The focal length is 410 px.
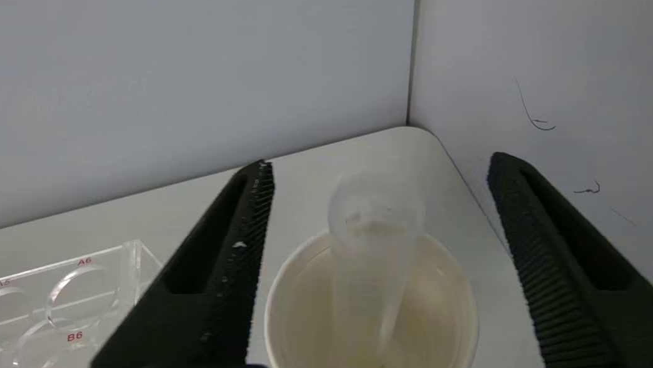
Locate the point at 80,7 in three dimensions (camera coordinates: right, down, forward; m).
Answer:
(-0.130, -0.093, 0.223)

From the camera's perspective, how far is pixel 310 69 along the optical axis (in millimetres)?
289

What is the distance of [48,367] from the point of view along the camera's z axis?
174mm

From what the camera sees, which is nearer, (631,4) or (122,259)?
(631,4)

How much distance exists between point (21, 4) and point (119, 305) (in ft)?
0.528

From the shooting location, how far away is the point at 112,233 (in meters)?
0.289

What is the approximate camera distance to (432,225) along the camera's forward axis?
0.272m

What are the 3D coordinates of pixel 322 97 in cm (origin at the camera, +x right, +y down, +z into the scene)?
(-0.2, -6.5, 31.0)

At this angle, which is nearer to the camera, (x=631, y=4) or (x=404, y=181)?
(x=631, y=4)

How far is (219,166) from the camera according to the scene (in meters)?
0.333

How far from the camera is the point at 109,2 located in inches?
8.84

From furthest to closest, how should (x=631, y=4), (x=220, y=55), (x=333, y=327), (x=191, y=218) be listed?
(x=191, y=218) → (x=220, y=55) → (x=333, y=327) → (x=631, y=4)

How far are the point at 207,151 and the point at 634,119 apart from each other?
0.890 ft

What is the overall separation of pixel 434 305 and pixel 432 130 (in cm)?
19.2

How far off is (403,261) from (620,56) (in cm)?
10.6

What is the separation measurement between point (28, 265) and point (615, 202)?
13.29 inches

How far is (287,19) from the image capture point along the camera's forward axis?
257mm

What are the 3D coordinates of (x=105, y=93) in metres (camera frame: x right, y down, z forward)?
(-0.138, -0.057, 0.262)

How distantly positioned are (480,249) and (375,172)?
94mm

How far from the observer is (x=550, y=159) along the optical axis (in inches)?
7.31

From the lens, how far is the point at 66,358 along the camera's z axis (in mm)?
175

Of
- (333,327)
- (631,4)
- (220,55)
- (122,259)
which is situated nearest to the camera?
(631,4)

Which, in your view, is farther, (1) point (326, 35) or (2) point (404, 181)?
(2) point (404, 181)
